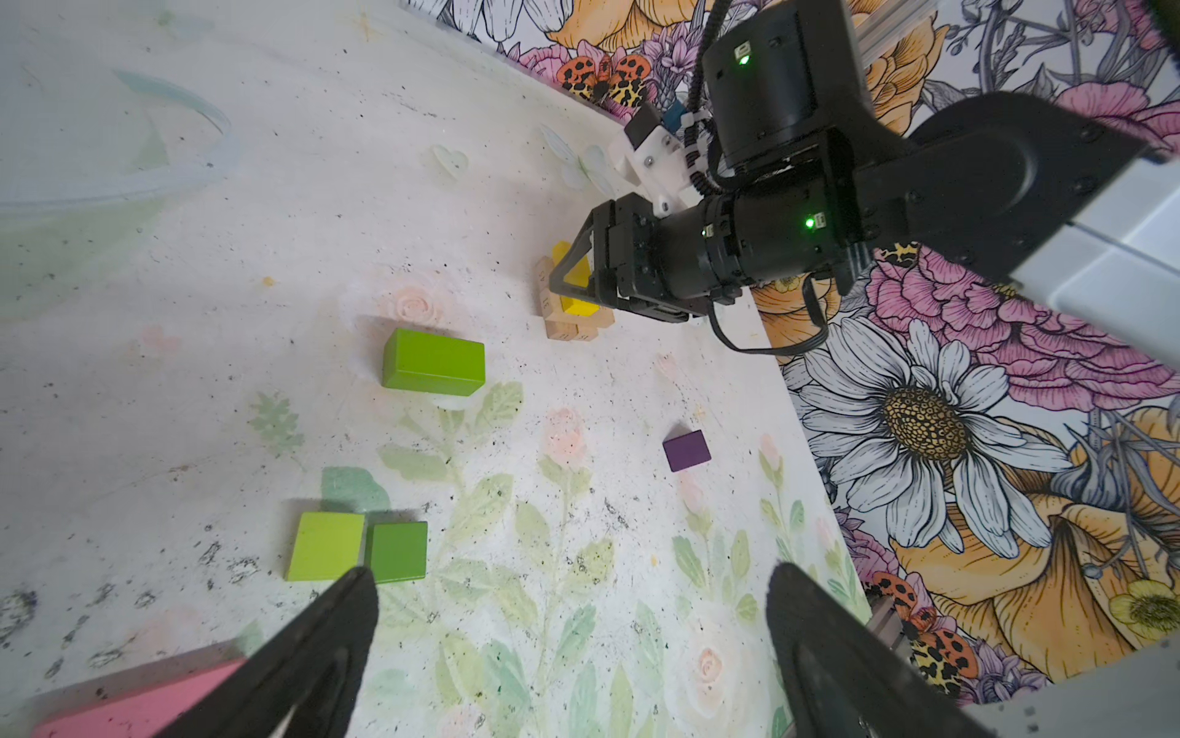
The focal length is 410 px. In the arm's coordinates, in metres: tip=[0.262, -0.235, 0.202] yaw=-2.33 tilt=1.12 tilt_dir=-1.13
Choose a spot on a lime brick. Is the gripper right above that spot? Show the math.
Lime brick: at (434, 369)
Where the gripper would land: (362, 607)
Offset right in the picture ~ 0.006 m
Offset up in the picture ~ 0.124 m
Picture right, in the arm's axes = (cos(yaw), sin(yaw)) = (cos(-2.33), sin(-2.33)) = (-0.688, -0.725)
Picture up, in the arm's axes = (-sin(yaw), cos(yaw)) = (0.725, -0.688)
Move = offset right * picture right + offset up * picture up = 0.006 * (-0.688, -0.725) + 0.124 * (0.725, -0.688) = (0.086, -0.090) m
Goal = tip + move = (0.262, -0.235) + (0.086, -0.090) = (0.348, -0.325) m
Distance to move = sqrt(0.086**2 + (-0.090)**2) = 0.124 m
Lined up (within 0.02 m)? 0.124 >= 0.02, so no
